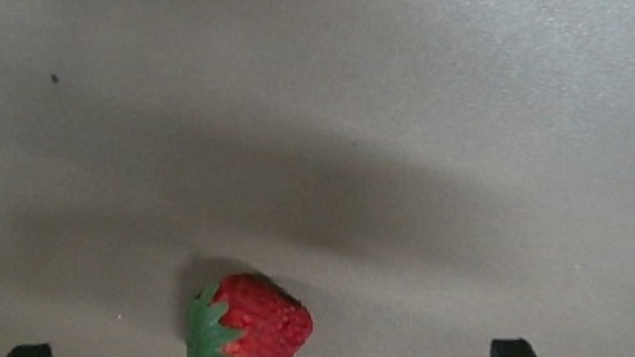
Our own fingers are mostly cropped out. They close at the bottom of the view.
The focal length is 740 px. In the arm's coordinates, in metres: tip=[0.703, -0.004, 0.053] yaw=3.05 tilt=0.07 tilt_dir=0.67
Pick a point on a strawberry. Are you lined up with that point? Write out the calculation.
Strawberry: at (248, 327)
Where the gripper would land: (293, 259)
Error right in the image ~ -0.010 m
Error up in the image ~ -0.009 m
Image right, in the arm's axes = (cos(yaw), sin(yaw)) = (cos(3.05), sin(3.05)) = (-0.996, 0.091)
Image up, in the arm's axes = (-sin(yaw), cos(yaw)) = (-0.091, -0.996)
Move = error right * image right + error up * image up = -0.010 * (-0.996, 0.091) + (-0.009) * (-0.091, -0.996) = (0.011, 0.008) m
Target = tip + move = (0.703, -0.004) + (0.011, 0.008) = (0.714, 0.004) m
Length of the move = sqrt(0.011**2 + 0.008**2) = 0.014 m
Lined up (within 0.02 m)? 0.014 < 0.02, so yes
